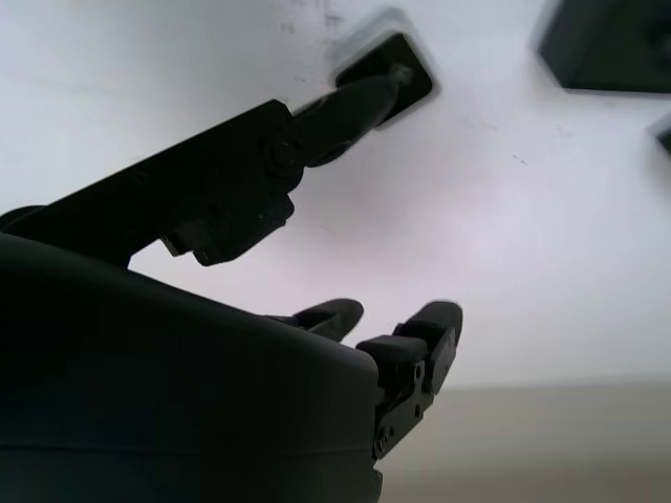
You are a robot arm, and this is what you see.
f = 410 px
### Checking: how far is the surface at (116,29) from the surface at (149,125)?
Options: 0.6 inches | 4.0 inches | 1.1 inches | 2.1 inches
2.1 inches

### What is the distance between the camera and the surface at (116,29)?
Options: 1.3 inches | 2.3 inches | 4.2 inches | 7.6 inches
7.6 inches

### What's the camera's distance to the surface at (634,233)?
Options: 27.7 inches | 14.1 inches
14.1 inches

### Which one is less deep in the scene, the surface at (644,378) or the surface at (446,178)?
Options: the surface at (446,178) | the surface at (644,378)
the surface at (446,178)

